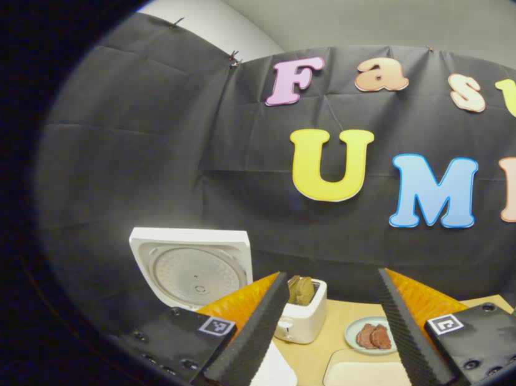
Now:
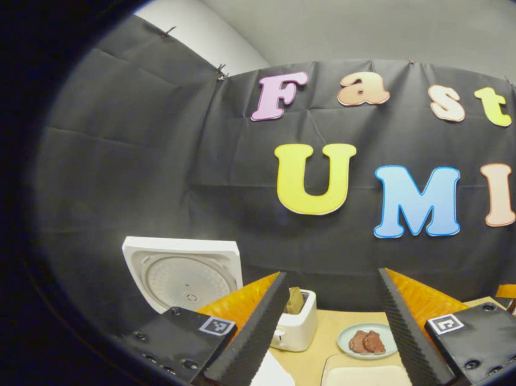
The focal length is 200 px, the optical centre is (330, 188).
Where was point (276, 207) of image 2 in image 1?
[291, 193]
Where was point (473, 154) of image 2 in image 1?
[492, 146]
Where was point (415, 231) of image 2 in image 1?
[430, 221]
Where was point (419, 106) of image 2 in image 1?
[439, 94]
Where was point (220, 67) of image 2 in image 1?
[233, 54]
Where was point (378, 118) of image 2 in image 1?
[396, 105]
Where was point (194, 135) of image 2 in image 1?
[207, 121]
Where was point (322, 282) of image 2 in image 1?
[336, 270]
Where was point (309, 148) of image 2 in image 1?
[325, 134]
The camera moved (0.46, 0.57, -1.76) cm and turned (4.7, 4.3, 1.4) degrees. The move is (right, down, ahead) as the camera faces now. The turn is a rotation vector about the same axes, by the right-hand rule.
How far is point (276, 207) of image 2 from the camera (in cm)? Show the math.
In image 1: (291, 193)
Lens distortion: small
With the camera's turn undone = (291, 193) rotated by (-4.7, -4.3, -1.4) degrees = (275, 211)
Disparity in y = 211 - 207 = 4 px, too small to triangulate
Depth by eye ≈ 85.5 cm
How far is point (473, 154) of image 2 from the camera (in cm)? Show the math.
In image 1: (492, 146)
Lens distortion: too large to triangulate
Depth by eye ≈ 73.7 cm
